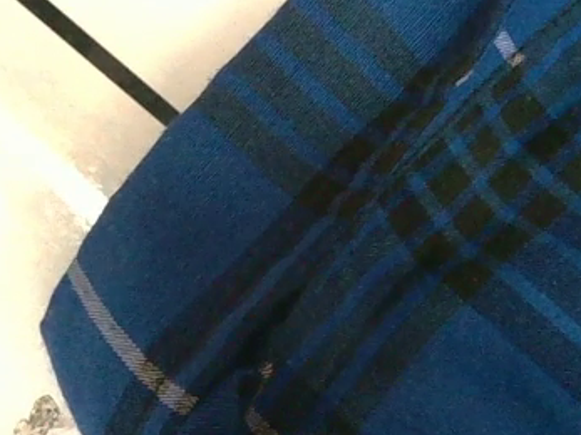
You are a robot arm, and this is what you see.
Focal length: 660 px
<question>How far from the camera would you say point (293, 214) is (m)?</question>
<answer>Roughly 0.113 metres from the viewpoint.</answer>
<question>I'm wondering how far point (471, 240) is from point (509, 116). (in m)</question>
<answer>About 0.023 metres apart.</answer>
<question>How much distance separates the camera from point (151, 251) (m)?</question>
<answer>Its depth is about 0.110 metres.</answer>
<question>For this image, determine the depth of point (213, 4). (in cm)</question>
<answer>Looks like 13.3 centimetres.</answer>
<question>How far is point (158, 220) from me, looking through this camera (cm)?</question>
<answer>Roughly 11.1 centimetres.</answer>
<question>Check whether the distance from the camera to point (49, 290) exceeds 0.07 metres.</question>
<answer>Yes.</answer>
